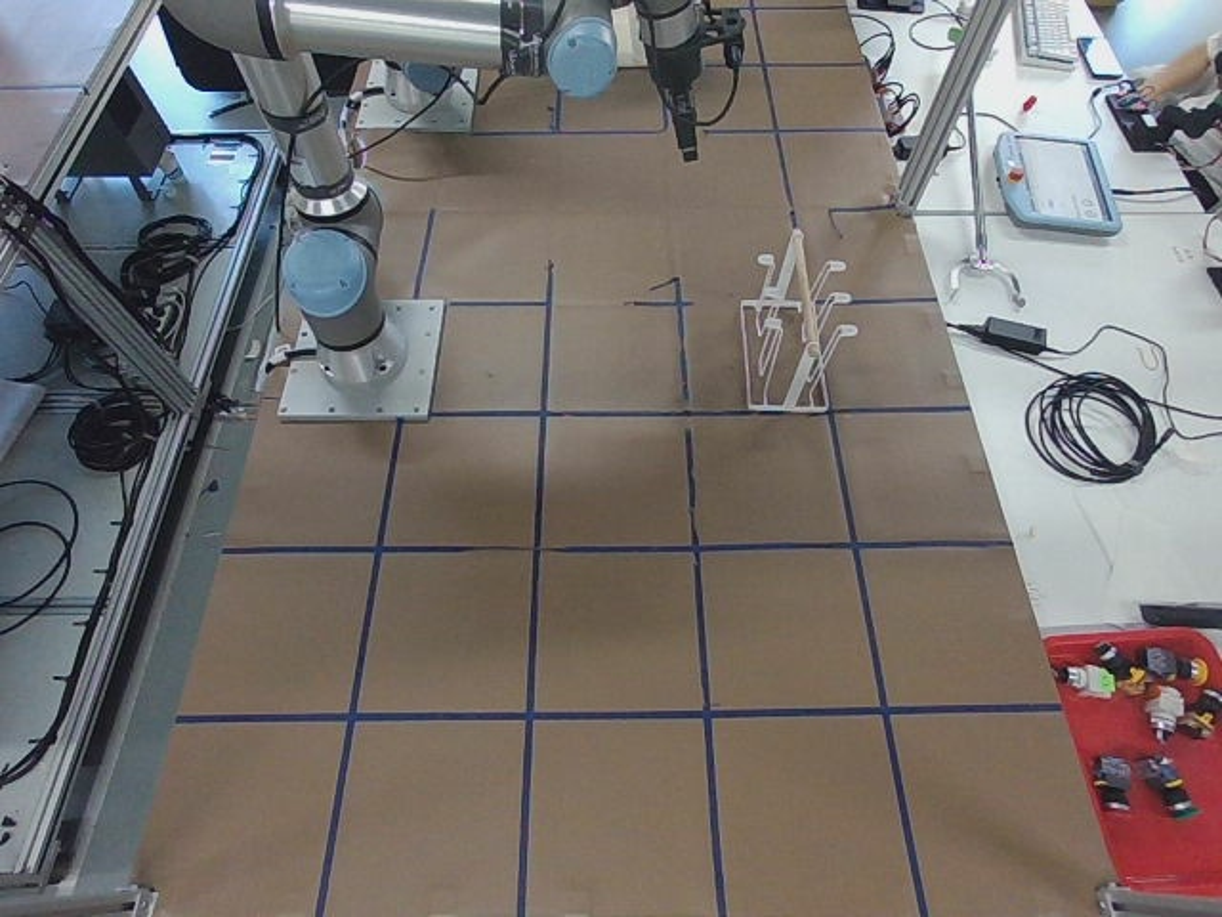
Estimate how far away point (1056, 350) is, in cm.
132.1
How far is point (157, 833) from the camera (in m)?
0.88
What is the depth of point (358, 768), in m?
0.91
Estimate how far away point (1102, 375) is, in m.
1.28
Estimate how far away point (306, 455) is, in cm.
114.6
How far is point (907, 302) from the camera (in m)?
1.29
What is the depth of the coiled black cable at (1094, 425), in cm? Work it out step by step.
Actual size ≈ 20.2 cm
Opposite edges: (1051, 382), (1137, 468)
Size in pixels = √((1137 − 1051)² + (468 − 382)²) = 122 px
Focal length ≈ 700 px
Depth = focal length × actual size / size in pixels = 700 × 20.2 / 122 = 115.9 cm
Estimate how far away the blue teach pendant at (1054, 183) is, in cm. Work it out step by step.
Actual size ≈ 22.7 cm
Opposite edges: (1001, 183), (1108, 183)
Size in pixels = 1108 − 1001 = 107 px
Depth = focal length × actual size / size in pixels = 700 × 22.7 / 107 = 148.5 cm
